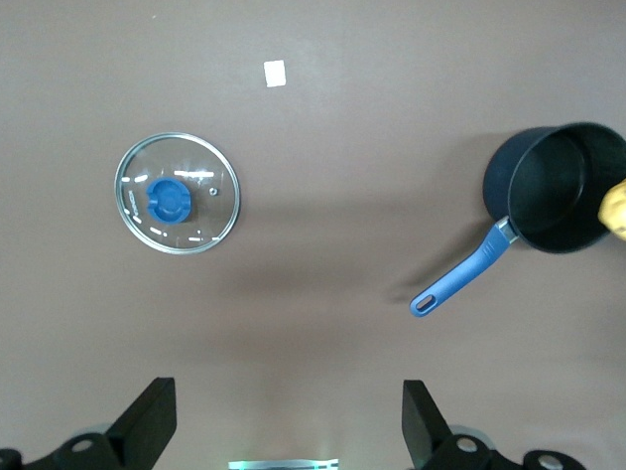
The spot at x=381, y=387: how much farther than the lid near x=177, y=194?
0.151 m
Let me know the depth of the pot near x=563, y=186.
0.565 m
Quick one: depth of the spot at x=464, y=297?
0.608 m
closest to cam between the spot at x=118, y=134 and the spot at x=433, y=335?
the spot at x=118, y=134
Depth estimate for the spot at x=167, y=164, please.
0.528 m
